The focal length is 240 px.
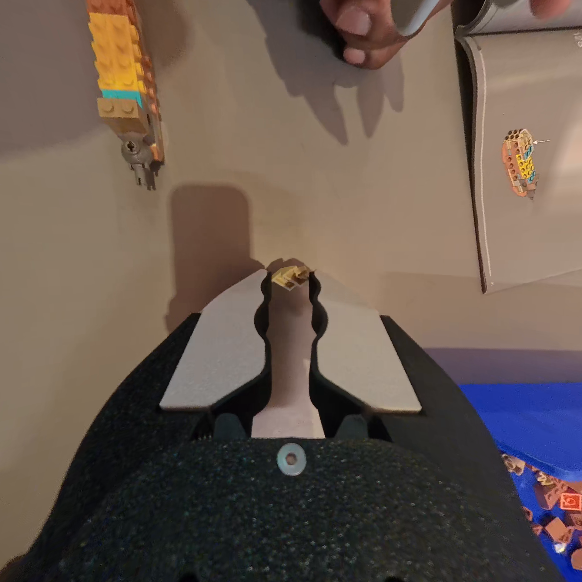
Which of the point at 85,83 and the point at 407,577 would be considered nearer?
the point at 407,577

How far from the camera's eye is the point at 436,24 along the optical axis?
174 millimetres

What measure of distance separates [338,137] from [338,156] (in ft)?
0.041

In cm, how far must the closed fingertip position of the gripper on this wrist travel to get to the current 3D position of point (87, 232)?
12.4

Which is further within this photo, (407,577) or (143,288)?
(143,288)

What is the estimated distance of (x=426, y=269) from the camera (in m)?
0.189

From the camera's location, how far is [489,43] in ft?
0.568

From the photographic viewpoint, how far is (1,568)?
5.91 inches

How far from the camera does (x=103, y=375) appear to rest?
0.153 m

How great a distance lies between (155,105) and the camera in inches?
5.54

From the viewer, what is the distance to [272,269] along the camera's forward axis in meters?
0.168

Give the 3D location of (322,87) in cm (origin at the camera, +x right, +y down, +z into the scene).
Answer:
(2.1, -13.6, 16.4)

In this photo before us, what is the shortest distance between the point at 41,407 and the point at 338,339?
0.613 ft

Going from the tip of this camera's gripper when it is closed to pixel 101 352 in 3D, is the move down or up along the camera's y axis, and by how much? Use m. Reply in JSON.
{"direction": "down", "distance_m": 0.048}

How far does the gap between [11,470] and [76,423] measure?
0.044 m

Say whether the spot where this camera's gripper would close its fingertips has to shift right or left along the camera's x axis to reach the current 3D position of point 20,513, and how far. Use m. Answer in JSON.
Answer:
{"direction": "left", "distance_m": 0.166}

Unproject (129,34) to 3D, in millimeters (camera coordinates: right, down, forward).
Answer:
(-75, -120, 114)

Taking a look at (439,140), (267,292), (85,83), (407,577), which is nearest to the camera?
(407,577)

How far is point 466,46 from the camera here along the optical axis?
6.71 inches

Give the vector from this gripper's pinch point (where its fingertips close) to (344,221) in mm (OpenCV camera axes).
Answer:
(38, -40, 30)

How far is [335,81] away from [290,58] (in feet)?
0.106

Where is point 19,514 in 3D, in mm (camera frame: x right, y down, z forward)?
(-167, 137, 150)

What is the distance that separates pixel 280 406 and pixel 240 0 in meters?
0.264

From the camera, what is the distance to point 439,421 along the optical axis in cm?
6.0

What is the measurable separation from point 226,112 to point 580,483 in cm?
43.1

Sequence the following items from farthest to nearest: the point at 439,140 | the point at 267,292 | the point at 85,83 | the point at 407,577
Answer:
the point at 439,140 → the point at 85,83 → the point at 267,292 → the point at 407,577

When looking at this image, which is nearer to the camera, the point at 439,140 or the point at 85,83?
the point at 85,83
